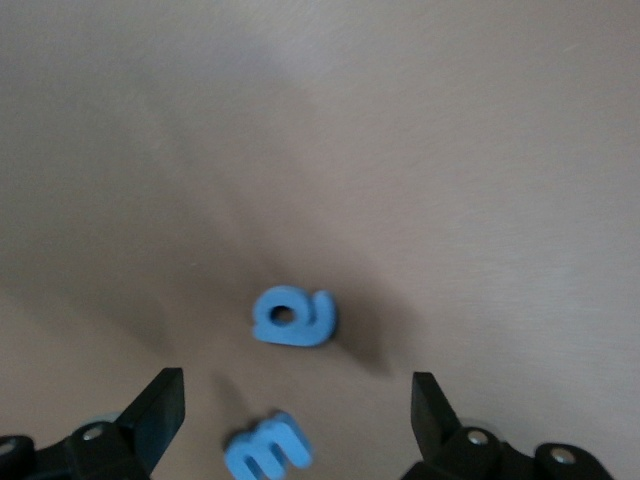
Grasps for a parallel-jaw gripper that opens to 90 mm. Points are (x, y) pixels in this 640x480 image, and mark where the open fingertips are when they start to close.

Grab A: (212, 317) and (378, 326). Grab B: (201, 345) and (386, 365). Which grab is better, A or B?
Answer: A

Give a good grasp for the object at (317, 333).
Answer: [[214, 310], [376, 321]]

